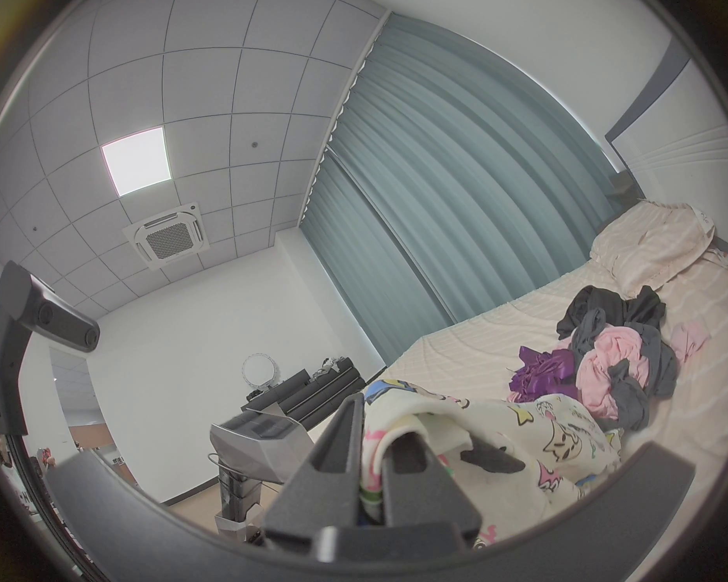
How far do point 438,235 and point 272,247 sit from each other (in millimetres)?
3023

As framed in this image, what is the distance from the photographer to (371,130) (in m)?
1.68

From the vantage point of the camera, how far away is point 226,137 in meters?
1.40

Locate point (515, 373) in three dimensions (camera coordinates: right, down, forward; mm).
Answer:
(499, 271, 542)

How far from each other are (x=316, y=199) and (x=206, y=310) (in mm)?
2382

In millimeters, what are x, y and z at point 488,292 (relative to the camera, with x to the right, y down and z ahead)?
(1024, 10, 1504)

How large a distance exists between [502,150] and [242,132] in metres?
2.24

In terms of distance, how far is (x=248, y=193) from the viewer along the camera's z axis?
2193mm

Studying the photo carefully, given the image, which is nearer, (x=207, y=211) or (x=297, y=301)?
(x=207, y=211)

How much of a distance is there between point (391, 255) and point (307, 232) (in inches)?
73.15

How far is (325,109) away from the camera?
5.728ft

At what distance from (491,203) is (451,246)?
479mm

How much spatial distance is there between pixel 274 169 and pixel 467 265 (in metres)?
2.40

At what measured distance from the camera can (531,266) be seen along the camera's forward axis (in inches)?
46.59

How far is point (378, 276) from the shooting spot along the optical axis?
95.98 inches

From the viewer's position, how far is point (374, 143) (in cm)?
173.2

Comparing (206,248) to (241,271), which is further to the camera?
(241,271)

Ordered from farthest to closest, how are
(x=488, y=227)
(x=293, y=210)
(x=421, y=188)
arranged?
(x=293, y=210), (x=421, y=188), (x=488, y=227)

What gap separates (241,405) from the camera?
7.601ft

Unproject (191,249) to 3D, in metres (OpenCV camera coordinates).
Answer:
(-2.372, -0.567, 2.223)

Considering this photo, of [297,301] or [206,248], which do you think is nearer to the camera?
[206,248]

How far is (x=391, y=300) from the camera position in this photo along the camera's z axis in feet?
7.96

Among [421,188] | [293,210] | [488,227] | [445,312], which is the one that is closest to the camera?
[488,227]
